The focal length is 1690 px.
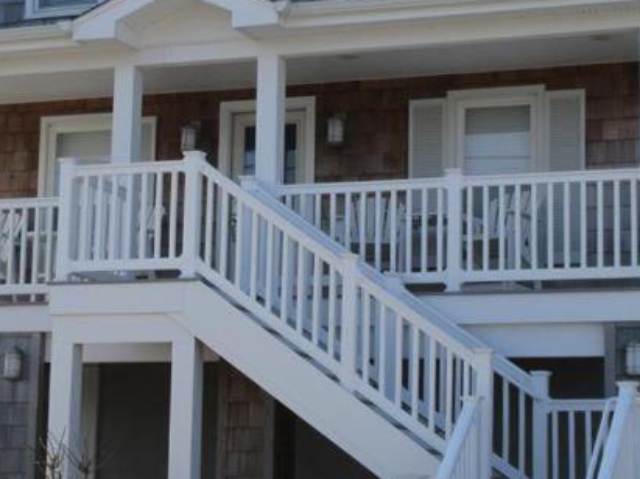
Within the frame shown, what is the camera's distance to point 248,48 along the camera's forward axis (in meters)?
14.7

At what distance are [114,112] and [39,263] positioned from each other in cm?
163

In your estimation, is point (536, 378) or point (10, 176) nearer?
point (536, 378)

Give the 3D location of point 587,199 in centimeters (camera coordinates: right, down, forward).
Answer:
(237, -35, 1492)

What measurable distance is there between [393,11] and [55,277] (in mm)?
3555

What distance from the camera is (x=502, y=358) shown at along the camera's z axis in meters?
12.6

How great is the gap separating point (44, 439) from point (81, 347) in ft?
4.41

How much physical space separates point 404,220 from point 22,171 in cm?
479

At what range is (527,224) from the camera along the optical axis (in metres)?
14.7

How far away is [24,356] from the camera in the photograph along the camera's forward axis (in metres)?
14.7

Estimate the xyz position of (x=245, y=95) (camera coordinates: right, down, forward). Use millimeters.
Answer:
(-736, -1420, 16623)

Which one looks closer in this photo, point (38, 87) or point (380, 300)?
point (380, 300)

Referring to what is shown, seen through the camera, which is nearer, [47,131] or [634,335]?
[634,335]

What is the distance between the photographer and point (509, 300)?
532 inches

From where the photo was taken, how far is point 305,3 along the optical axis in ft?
46.4

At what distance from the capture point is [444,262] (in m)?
14.5

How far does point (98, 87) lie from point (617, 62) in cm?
500

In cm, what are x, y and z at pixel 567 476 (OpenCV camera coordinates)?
(196, 188, 1341)

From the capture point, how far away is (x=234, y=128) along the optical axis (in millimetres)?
16771

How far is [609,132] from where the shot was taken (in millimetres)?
15276

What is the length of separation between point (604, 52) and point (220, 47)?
3.43 metres
